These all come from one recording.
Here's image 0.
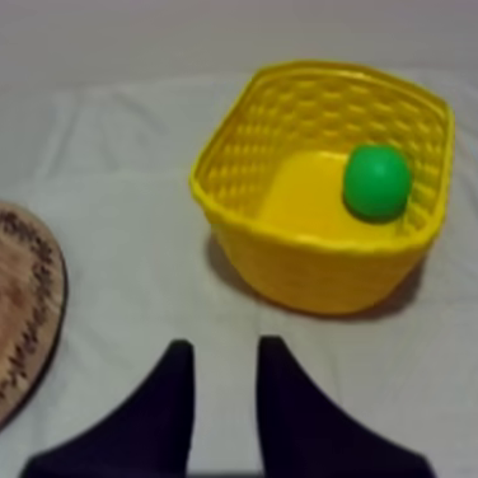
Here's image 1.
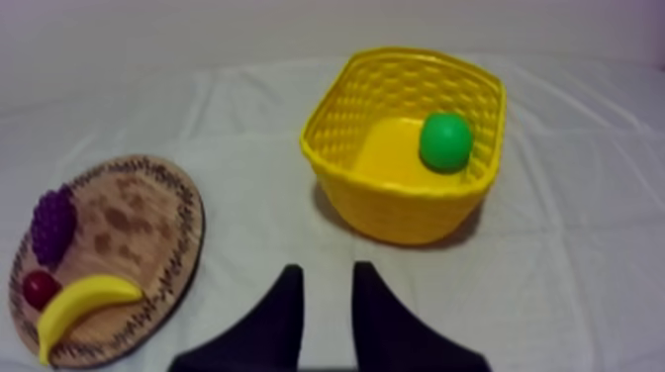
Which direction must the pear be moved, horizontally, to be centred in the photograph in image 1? left
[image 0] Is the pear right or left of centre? right
